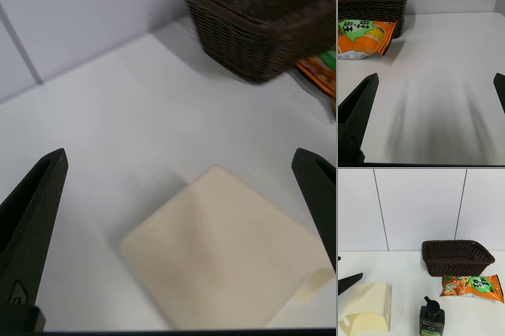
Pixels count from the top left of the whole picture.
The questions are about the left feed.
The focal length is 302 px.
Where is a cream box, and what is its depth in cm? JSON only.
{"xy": [226, 247], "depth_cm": 20.9}
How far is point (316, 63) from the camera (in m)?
0.40
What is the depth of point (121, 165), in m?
0.37
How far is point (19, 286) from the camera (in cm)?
7.6
